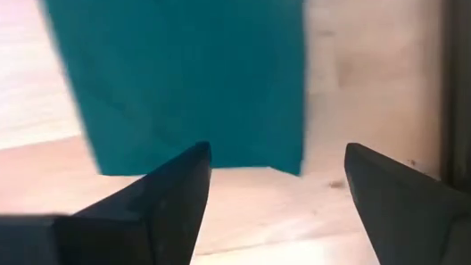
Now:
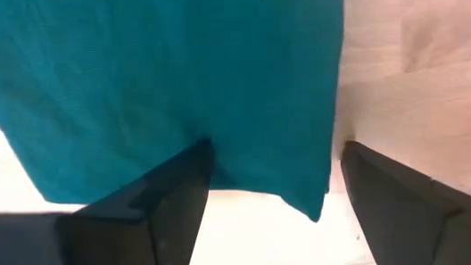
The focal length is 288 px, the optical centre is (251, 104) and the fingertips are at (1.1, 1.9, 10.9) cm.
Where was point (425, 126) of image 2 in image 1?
[354, 125]
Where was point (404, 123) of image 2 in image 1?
[340, 122]
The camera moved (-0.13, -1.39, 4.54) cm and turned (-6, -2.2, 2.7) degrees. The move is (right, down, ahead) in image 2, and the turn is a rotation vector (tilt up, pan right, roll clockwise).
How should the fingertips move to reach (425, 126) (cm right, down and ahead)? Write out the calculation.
In image 1: (354, 125)
Lens distortion: small
Corrected for the turn = (354, 125) rotated by (6, 2.2, -2.7) degrees = (367, 90)
Disparity in x = 367 - 425 = -58 px
Pixels from centre = 367 - 251 = 116 px
Depth = (focal length * move right - pixels from centre * move ahead) / disparity = (288 * (-0.13) - 116 * 4.54) / (-58) = (-37.44 - 526.64) / (-58) = -564.08 / (-58) = 9.7 cm
Right of the camera = (x - centre x) * depth / focal length = (425 - 251) * 9.7 / 288 = 5.9 cm
Down from the camera = (y - centre y) * depth / focal length = (126 - 104) * 9.7 / 288 = 0.7 cm
From the fingertips = (right, down, depth) - fingertips = (5.9, 0.7, 9.7) - (1.1, 1.9, 10.9) = (4.8, -1.2, -1.2) cm
Between the fingers? maybe
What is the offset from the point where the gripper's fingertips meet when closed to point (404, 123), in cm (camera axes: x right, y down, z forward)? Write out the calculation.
In image 1: (340, 122)
Lens distortion: small
Corrected for the turn = (340, 122) rotated by (6, 2.2, -2.7) degrees = (352, 87)
Disparity in x = 352 - 404 = -52 px
Pixels from centre = 352 - 251 = 101 px
Depth = (focal length * move right - pixels from centre * move ahead) / disparity = (288 * (-0.13) - 101 * 4.54) / (-52) = (-37.44 - 458.54) / (-52) = -495.98 / (-52) = 9.5 cm
Right of the camera = (x - centre x) * depth / focal length = (404 - 251) * 9.5 / 288 = 5.0 cm
Down from the camera = (y - centre y) * depth / focal length = (123 - 104) * 9.5 / 288 = 0.6 cm
From the fingertips = (right, down, depth) - fingertips = (5.0, 0.6, 9.5) - (1.1, 1.9, 10.9) = (3.9, -1.3, -1.4) cm
Between the fingers? maybe
